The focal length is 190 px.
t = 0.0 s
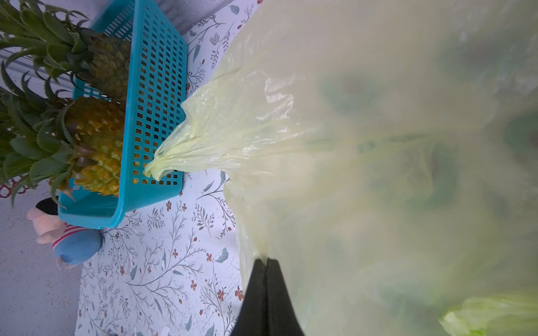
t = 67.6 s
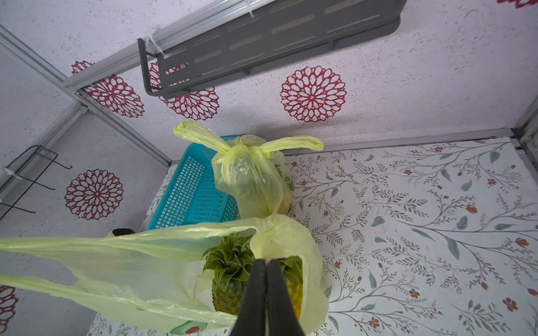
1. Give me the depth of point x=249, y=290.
73 mm from the camera.
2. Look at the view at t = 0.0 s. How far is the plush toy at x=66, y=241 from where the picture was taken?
Looks like 421 mm.
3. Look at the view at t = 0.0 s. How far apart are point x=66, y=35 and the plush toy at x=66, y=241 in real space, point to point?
Best guess: 414 mm.
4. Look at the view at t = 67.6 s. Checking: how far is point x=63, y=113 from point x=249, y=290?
It's about 862 mm.
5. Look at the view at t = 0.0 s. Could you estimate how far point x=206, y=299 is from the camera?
That's 277 mm.
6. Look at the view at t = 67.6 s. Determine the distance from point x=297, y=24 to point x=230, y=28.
Approximately 136 mm.
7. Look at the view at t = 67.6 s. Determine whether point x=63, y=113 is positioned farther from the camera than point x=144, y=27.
yes
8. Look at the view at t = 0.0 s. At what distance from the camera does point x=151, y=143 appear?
I'd estimate 268 mm.
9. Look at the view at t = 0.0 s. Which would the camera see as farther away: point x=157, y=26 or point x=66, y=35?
Point x=157, y=26 sits farther back.
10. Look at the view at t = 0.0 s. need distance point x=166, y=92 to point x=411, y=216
Around 356 mm, point to point.
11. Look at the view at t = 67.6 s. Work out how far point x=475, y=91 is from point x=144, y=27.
Roughly 764 mm.
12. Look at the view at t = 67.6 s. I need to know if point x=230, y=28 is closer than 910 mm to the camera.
yes
